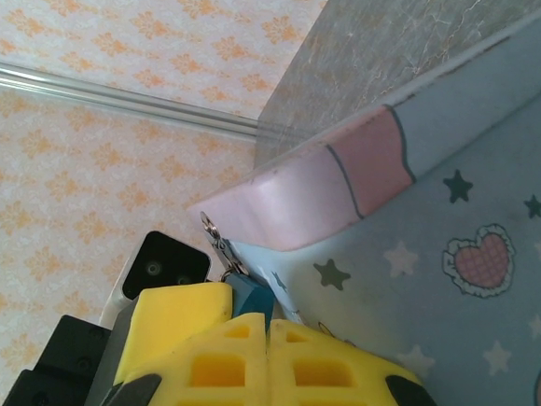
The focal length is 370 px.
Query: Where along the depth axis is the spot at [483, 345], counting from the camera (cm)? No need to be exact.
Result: That's 8cm.
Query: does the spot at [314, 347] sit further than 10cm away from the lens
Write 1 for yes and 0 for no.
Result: 0
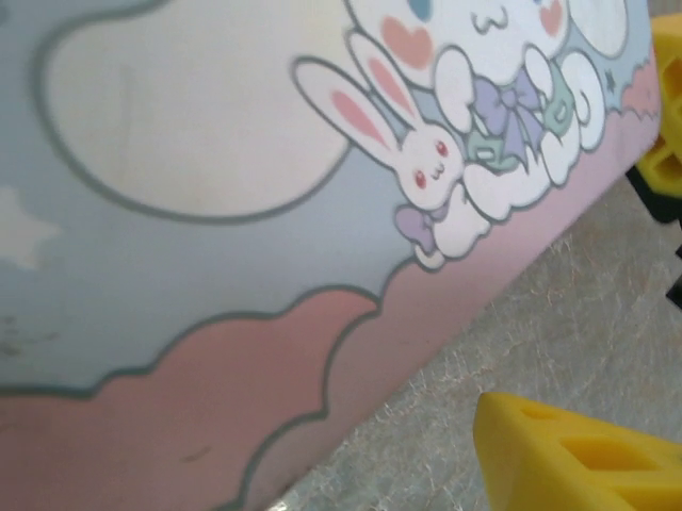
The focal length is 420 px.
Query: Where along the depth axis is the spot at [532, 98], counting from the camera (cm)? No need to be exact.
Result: That's 7cm.
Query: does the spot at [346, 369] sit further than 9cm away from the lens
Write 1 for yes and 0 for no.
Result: 0
